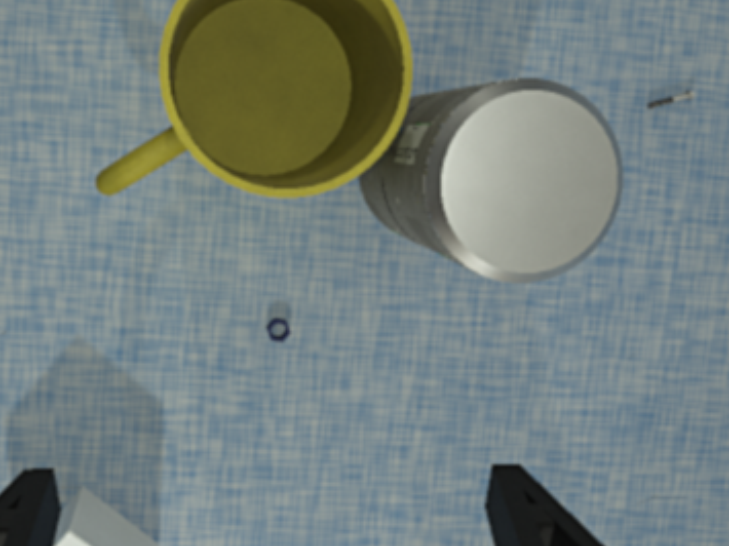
Checking: how far is the can at x=500, y=177 from my camera right now?
Answer:
0.275 metres
Depth to the surface at x=625, y=366, please.
Answer:
0.430 metres
Report the point-to-point distance between the can at x=500, y=177 and the nut at x=280, y=337.
Answer:
0.153 metres
What's the camera's distance to the surface at x=471, y=226?
Answer:
0.275 metres
